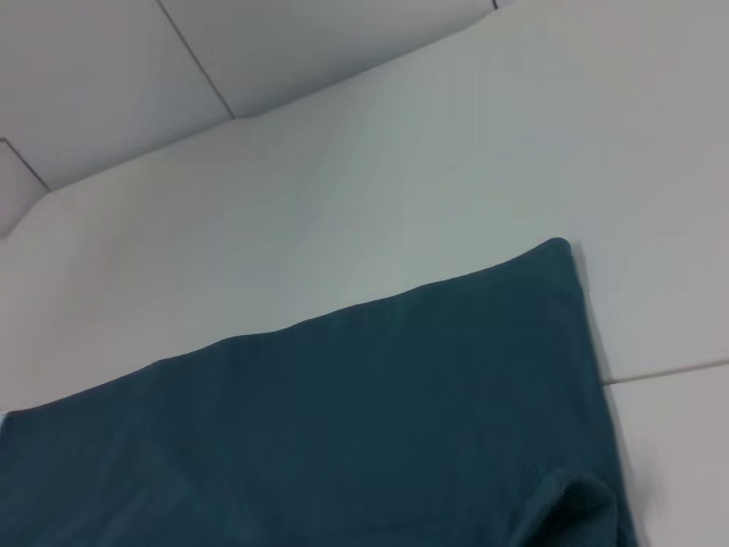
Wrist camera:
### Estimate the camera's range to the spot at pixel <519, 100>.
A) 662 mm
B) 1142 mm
A) 662 mm

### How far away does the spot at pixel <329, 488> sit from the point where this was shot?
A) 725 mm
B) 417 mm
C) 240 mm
B) 417 mm

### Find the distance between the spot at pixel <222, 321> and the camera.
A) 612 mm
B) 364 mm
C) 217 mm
A) 612 mm

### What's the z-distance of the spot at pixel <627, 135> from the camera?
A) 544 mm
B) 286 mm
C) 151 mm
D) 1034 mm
A) 544 mm

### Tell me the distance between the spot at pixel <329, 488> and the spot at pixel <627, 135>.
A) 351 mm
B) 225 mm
A) 351 mm

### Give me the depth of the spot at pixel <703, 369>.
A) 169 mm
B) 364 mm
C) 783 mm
B) 364 mm

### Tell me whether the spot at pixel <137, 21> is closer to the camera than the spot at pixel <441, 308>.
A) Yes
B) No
B) No

